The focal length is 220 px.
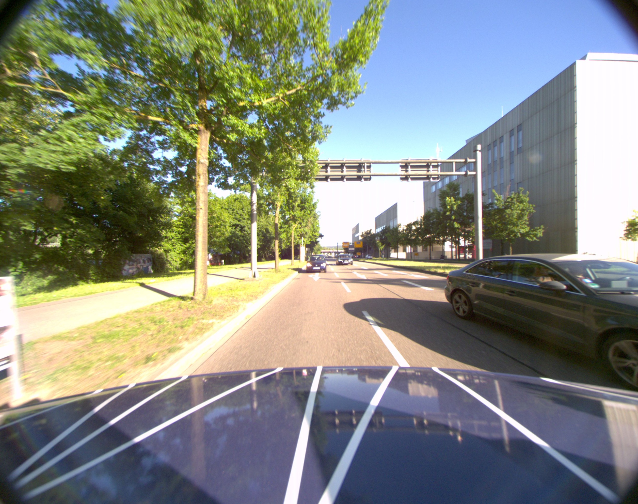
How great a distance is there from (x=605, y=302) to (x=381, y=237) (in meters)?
77.4

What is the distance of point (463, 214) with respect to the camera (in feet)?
117

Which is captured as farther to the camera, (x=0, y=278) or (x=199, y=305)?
(x=0, y=278)

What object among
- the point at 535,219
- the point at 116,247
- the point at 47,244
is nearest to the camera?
the point at 47,244

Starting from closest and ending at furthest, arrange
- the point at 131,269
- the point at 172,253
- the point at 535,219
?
1. the point at 131,269
2. the point at 172,253
3. the point at 535,219

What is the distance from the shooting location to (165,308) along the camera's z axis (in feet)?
20.7

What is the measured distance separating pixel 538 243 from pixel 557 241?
8.23 feet

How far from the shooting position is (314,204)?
85.5 ft

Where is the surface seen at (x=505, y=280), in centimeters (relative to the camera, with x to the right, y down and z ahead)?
(405, 57, 489)

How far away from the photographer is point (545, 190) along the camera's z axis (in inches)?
1157

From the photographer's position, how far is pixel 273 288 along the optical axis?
9697 mm

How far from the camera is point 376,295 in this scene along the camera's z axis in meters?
8.55

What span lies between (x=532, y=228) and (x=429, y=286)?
37.0 meters

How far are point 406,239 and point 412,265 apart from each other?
3905 centimetres

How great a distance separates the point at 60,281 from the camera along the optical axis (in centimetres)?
1106

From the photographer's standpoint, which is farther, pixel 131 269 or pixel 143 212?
pixel 131 269

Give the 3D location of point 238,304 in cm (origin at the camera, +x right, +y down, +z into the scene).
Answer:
(-244, 147, 665)

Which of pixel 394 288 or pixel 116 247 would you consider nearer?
pixel 394 288

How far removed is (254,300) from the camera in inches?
284

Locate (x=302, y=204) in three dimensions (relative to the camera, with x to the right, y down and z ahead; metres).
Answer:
(-2.10, -6.01, 26.99)

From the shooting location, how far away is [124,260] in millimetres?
14624

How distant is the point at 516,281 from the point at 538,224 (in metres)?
36.2

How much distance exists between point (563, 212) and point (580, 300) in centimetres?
3584
